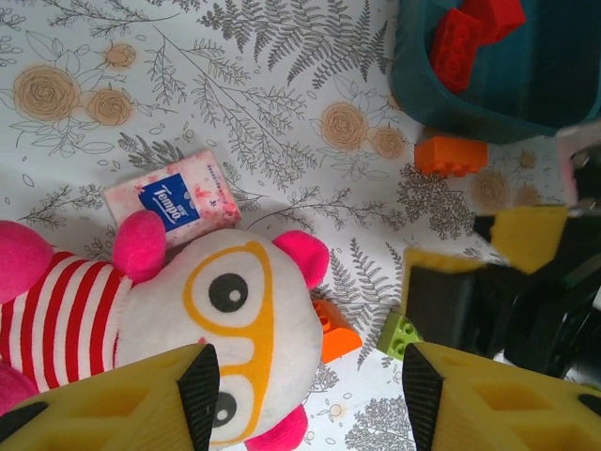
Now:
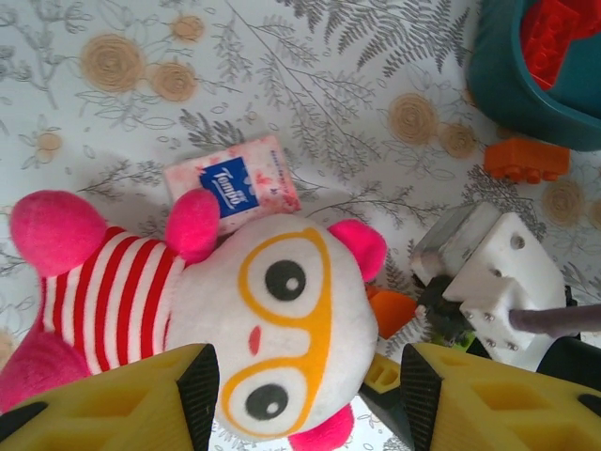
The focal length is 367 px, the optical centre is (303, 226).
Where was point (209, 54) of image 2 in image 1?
[143, 78]
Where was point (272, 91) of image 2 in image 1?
[207, 109]
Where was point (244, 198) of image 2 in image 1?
[185, 212]
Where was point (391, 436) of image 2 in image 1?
[351, 428]
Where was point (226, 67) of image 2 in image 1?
[161, 89]
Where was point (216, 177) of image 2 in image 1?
[156, 194]
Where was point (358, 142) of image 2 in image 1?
[294, 151]
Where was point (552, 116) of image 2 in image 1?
[463, 114]
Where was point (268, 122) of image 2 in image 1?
[205, 139]
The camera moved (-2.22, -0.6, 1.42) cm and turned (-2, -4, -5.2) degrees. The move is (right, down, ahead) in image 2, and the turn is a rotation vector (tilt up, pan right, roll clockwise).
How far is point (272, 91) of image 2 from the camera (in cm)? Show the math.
Match in image 1: (207, 109)
Lens distortion: small
Corrected for the turn = (207, 109) rotated by (2, 4, 5.2) degrees = (244, 89)
Parallax in x = 244 - 272 = -28 px
Pixels from centre = 244 - 303 = -59 px
Depth = (focal length * move right - pixels from centre * move ahead) / parallax = (367 * (-2.22) - (-59) * 1.42) / (-28) = (-814.74 - (-83.78)) / (-28) = -730.96 / (-28) = 26.1 cm
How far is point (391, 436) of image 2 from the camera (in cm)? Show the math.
Match in image 1: (351, 428)
Lens distortion: small
Corrected for the turn = (351, 428) rotated by (2, 4, 5.2) degrees = (358, 418)
Parallax in x = 358 - 391 = -33 px
Pixels from centre = 358 - 303 = 55 px
Depth = (focal length * move right - pixels from centre * move ahead) / parallax = (367 * (-2.22) - 55 * 1.42) / (-33) = (-814.74 - 78.1) / (-33) = -892.84 / (-33) = 27.1 cm
